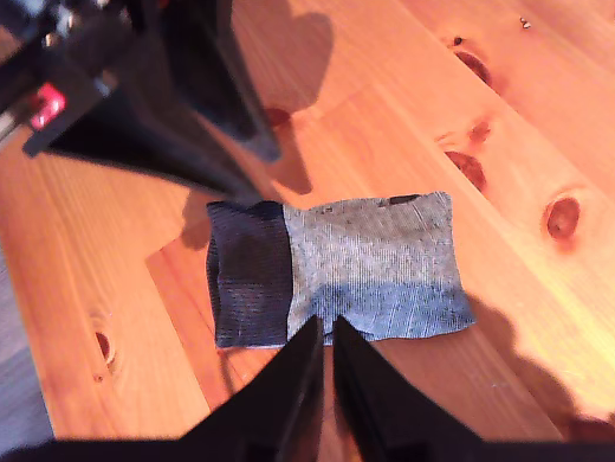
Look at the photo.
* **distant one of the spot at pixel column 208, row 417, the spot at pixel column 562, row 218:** spot at pixel column 562, row 218
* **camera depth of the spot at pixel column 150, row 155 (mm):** 211
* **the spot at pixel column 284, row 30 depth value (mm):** 383
